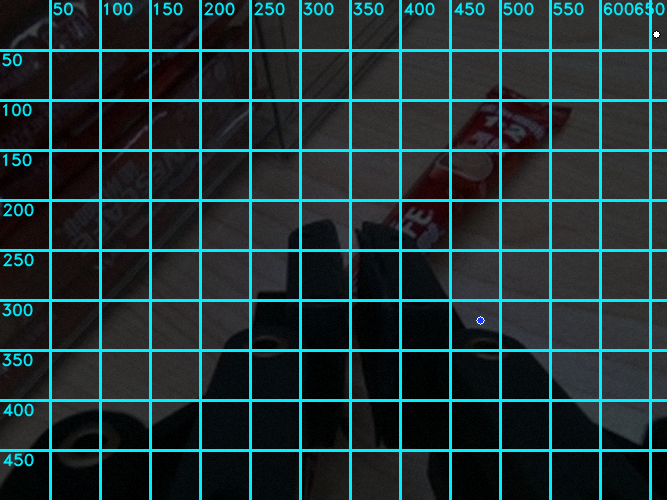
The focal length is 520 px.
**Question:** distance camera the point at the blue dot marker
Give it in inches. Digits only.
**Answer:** 5.2

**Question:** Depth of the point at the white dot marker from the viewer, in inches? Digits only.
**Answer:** 7.7

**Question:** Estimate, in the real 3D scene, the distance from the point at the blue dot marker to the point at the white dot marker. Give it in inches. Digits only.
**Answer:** 5.6

